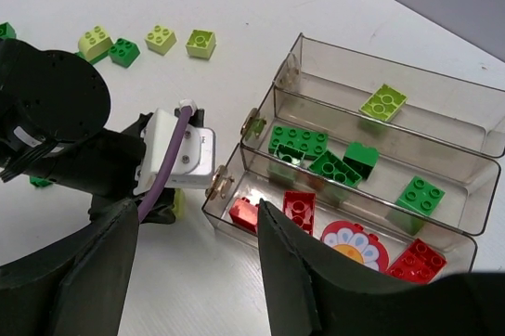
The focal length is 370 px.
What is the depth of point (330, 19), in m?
0.50
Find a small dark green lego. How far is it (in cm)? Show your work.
Position in the image: (124, 51)
Edges: (114, 44), (133, 61)
Size in pixels = √((133 - 114)² + (61 - 44)²) = 25 px
Real size ≈ 3.6 cm
Depth = focal length × real size / size in pixels = 370 × 3.6 / 25 = 53.3 cm
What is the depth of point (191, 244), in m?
0.40
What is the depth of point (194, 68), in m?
0.51
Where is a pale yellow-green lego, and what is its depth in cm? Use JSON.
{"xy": [96, 42], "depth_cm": 52.3}
